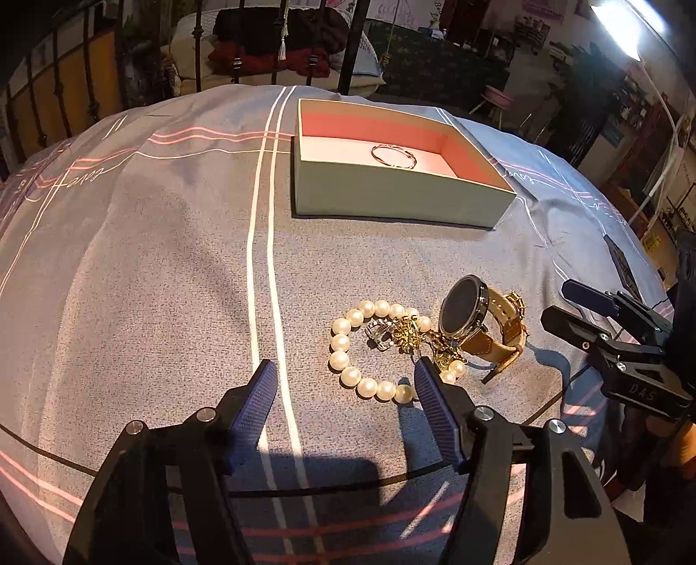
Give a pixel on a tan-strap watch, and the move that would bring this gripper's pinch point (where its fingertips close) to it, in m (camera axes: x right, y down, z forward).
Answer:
[466, 313], offset (0.064, -0.024, 0.003)

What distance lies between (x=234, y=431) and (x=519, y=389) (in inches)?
6.23

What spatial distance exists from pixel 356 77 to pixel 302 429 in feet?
4.88

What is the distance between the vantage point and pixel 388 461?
0.323ft

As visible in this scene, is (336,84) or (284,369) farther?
(336,84)

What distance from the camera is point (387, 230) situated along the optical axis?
0.20 m

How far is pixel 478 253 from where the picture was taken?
8.20 inches

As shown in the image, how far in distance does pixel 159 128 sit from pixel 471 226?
39.2cm

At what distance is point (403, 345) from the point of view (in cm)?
14.2

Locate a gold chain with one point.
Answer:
(409, 333)

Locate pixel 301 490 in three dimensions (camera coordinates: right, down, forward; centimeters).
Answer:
(-1.9, 8.1, 8.6)

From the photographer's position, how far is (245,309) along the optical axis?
0.447 ft

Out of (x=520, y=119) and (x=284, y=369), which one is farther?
(x=520, y=119)

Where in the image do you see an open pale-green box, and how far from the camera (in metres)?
(392, 196), 0.193 metres

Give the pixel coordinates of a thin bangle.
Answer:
[394,156]

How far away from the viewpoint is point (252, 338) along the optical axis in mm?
128

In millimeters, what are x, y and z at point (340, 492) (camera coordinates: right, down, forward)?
(-3, 82, 88)

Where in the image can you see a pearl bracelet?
(348, 370)

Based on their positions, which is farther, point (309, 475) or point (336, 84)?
point (336, 84)

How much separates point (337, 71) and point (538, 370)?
1491 mm

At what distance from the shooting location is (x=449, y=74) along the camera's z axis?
181.9 cm

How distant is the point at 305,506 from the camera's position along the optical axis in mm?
82
